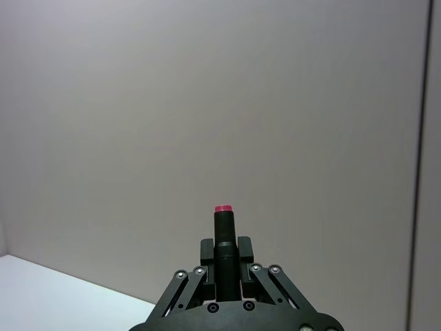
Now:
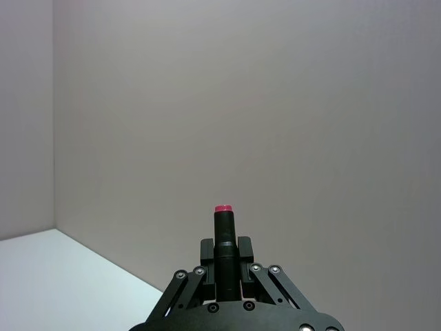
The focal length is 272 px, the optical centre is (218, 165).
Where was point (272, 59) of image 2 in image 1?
[182, 82]
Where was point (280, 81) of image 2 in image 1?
[191, 100]
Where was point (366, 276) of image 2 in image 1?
[274, 247]
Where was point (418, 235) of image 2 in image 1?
[302, 210]
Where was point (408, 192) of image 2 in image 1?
[292, 180]
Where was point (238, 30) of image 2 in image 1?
[151, 59]
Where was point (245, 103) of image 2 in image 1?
[166, 120]
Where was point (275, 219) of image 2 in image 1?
[203, 214]
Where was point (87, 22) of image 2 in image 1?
[9, 51]
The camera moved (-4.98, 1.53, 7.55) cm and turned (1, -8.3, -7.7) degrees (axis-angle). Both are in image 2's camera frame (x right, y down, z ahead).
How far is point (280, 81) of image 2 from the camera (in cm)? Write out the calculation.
Match in image 1: (191, 100)
Lens distortion: small
Corrected for the turn = (191, 100) rotated by (-1, 8.3, 7.7) degrees = (239, 105)
Disparity in x = 239 - 280 = -41 px
Pixels from centre = 239 - 218 = 21 px
Depth = (focal length * move right - pixels from centre * move ahead) / disparity = (272 * (-4.98) - 21 * 7.55) / (-41) = (-1354.56 - 158.55) / (-41) = -1513.11 / (-41) = 36.9 cm
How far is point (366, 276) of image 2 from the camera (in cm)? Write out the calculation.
Match in image 1: (274, 247)
Lens distortion: small
Corrected for the turn = (274, 247) rotated by (-1, 8.3, 7.7) degrees = (304, 265)
Disparity in x = 304 - 366 = -62 px
Pixels from centre = 304 - 218 = 86 px
Depth = (focal length * move right - pixels from centre * move ahead) / disparity = (272 * (-4.98) - 86 * 7.55) / (-62) = (-1354.56 - 649.3) / (-62) = -2003.86 / (-62) = 32.3 cm
